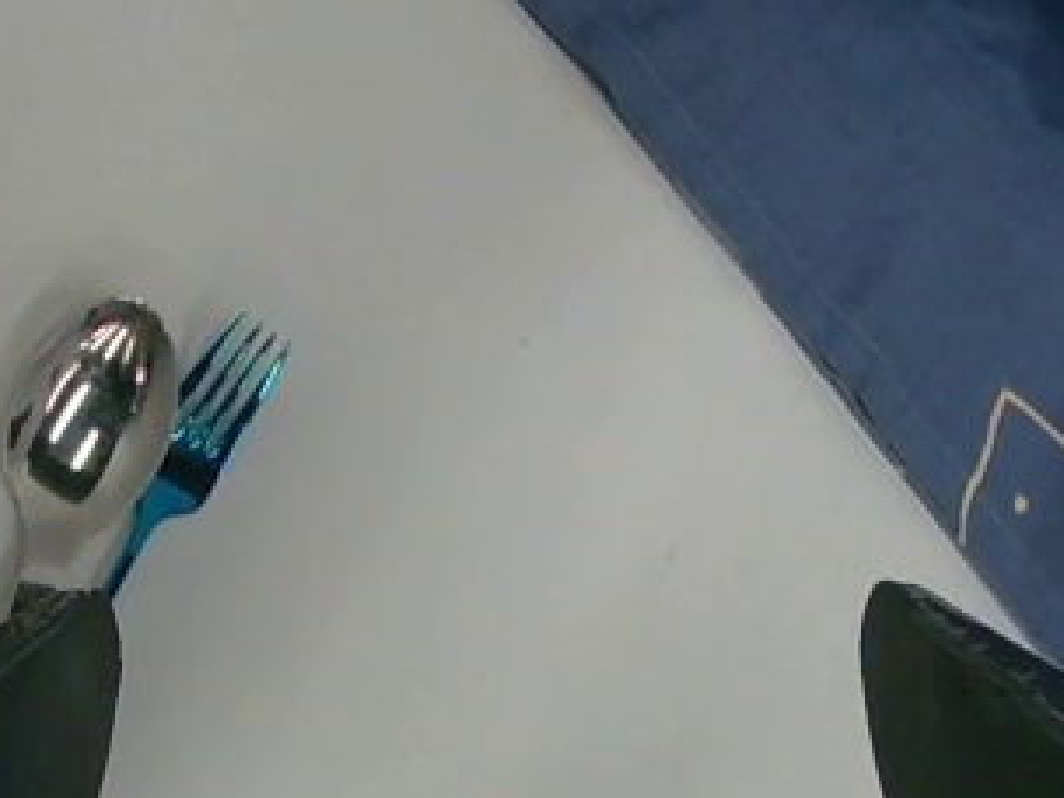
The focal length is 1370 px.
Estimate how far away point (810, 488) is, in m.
0.49
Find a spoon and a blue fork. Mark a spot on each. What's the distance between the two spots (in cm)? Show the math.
Spoon: at (96, 390), depth ≈ 35.1 cm
Blue fork: at (222, 393), depth ≈ 38.5 cm
Gap across the image ≈ 2.6 cm
Depth gap = 38.5 − 35.1 = 3.4 cm
Distance = √(gap across the image² + depth gap²) = √(2.6² + 3.4²) = 4.3 cm
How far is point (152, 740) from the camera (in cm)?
35.9
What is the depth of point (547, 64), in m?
0.47
